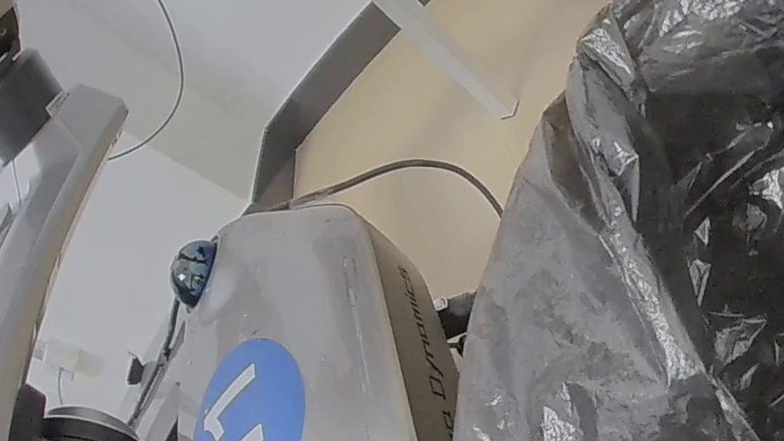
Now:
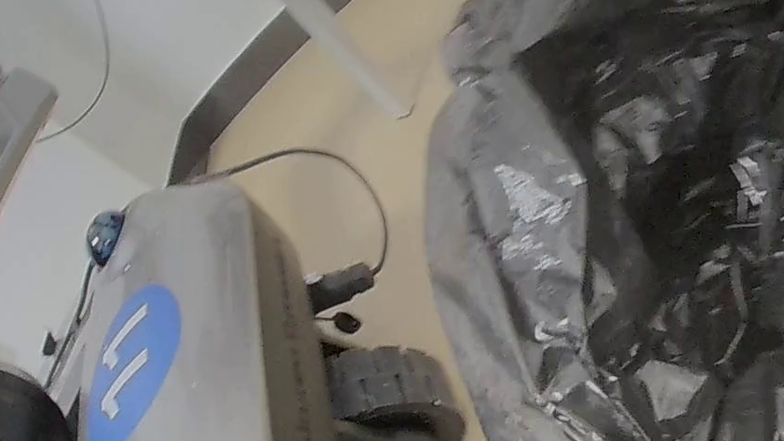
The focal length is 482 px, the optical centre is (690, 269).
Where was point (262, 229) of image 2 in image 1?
[385, 261]
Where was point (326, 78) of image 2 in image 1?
[418, 77]
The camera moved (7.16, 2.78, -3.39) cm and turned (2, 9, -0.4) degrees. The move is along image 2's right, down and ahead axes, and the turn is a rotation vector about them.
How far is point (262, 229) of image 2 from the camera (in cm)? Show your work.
Same point in image 1: (385, 261)
Lens distortion: too large to triangulate
Depth ≈ 24.8 cm
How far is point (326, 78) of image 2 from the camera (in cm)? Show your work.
Same point in image 1: (418, 77)
Lens distortion: too large to triangulate
Depth ≈ 72.0 cm
